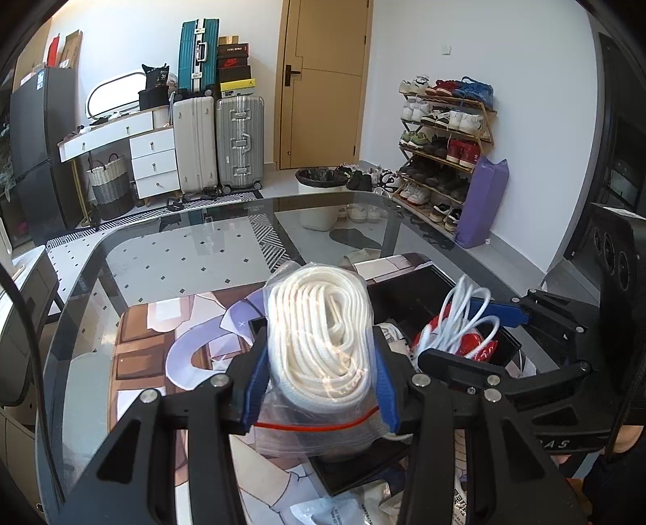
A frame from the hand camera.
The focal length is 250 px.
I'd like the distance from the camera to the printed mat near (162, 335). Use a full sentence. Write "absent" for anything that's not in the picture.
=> The camera is separated from the printed mat near (162, 335) by 7.5 inches.
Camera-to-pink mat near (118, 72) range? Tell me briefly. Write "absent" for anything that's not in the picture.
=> absent
